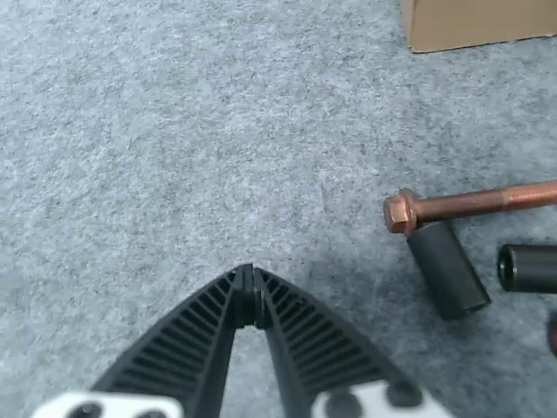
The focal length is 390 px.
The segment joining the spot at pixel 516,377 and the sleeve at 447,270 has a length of 4 centimeters.
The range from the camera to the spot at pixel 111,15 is 29 centimeters.
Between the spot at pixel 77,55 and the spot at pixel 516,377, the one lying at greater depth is the spot at pixel 77,55.
